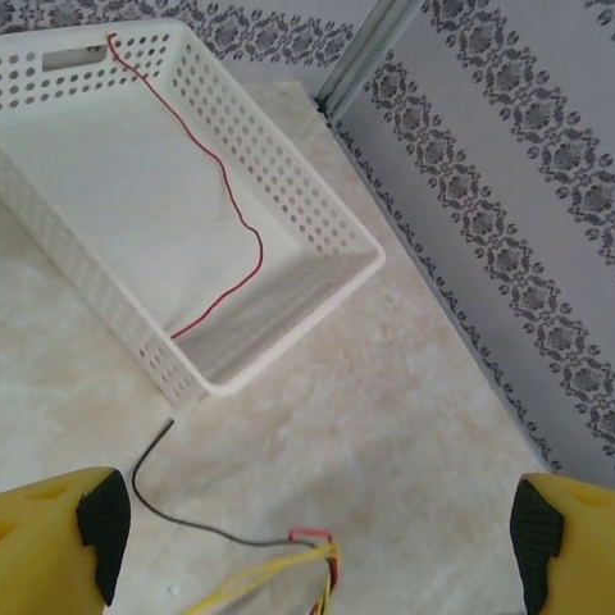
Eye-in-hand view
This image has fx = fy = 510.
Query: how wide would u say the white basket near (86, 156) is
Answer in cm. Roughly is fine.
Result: 34 centimeters
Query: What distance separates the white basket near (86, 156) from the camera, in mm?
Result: I'd say 481 millimeters.
